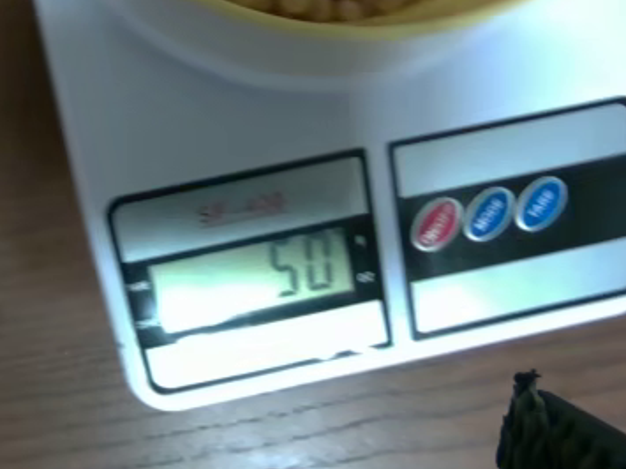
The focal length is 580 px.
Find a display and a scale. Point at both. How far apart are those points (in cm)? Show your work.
Display: at (238, 281), depth ≈ 15.3 cm
Scale: at (351, 230), depth ≈ 15.3 cm
Offset across the image ≈ 3.3 cm
Depth offset = 15.3 − 15.3 = 0.0 cm
Total distance = √(offset across the image² + depth offset²) = √(3.3² + 0.0²) = 3.3 cm
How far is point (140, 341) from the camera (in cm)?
15.4
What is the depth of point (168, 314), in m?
0.15
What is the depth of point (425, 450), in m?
0.18
